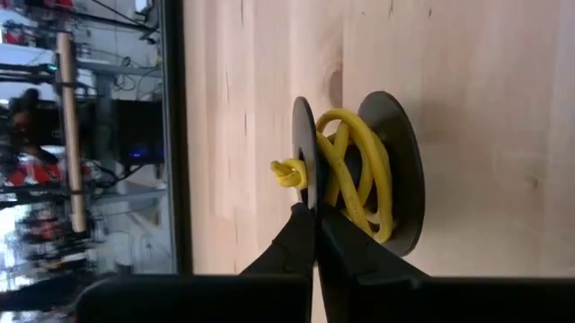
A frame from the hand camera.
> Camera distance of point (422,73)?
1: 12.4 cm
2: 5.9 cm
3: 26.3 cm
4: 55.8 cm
1
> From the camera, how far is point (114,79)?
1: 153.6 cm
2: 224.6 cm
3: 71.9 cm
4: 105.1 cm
2
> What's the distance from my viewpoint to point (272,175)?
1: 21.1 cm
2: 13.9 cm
1
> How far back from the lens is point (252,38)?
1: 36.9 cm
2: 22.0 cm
2
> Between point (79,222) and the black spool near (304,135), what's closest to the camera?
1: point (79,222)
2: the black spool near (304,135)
2
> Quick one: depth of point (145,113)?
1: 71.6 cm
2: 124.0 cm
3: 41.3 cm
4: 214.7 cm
4
